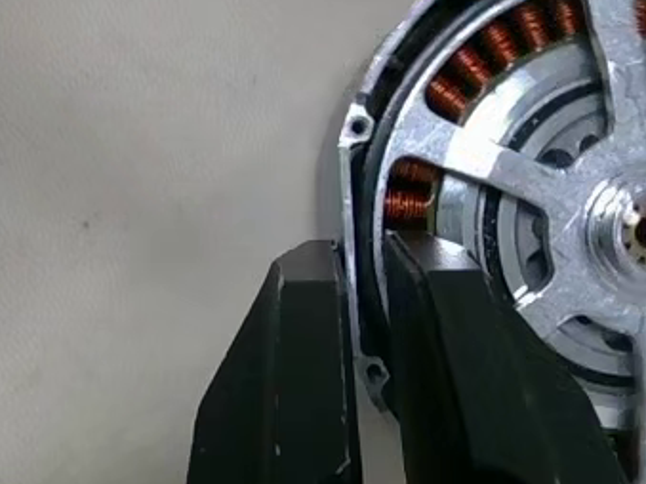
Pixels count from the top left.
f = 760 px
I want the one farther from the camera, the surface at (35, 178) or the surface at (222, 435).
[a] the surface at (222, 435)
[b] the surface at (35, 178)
[b]
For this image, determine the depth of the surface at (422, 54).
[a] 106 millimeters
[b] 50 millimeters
[a]
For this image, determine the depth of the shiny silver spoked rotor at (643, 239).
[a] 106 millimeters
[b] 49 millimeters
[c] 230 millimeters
[a]
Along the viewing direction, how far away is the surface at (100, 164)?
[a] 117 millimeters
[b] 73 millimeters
[a]
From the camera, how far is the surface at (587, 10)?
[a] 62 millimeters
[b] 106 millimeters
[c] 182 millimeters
[b]
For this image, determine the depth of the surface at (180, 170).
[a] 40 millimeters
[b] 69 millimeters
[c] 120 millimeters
[c]
